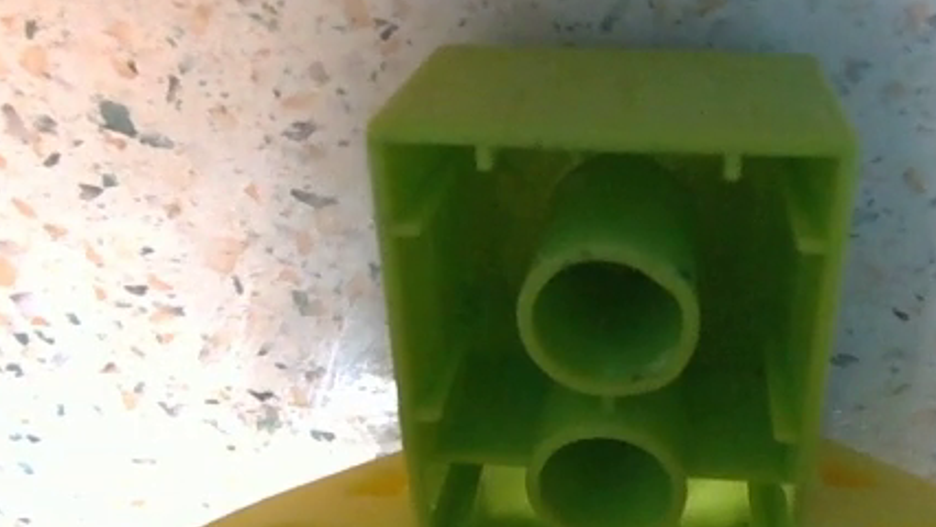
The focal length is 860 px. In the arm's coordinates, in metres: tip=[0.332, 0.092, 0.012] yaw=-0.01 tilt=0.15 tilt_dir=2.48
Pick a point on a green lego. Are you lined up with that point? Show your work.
Green lego: pixel (611, 229)
Going straight down, the gripper lands at: (611, 486)
Error right in the picture ≈ 0.003 m
Error up in the picture ≈ 0.038 m
Picture right, in the arm's axes = (cos(yaw), sin(yaw)) = (cos(-0.01), sin(-0.01)) = (1.000, -0.010)
Picture up, in the arm's axes = (-sin(yaw), cos(yaw)) = (0.010, 1.000)
Move = error right × picture right + error up × picture up = 0.003 × (1.000, -0.010) + 0.038 × (0.010, 1.000) = (0.003, 0.038) m
New position = tip + move = (0.332, 0.092) + (0.003, 0.038) = (0.335, 0.130) m
Length of the move = √(0.003² + 0.038²) = 0.038 m
Lined up (within 0.02 m)? 0.038 ≥ 0.02, so no
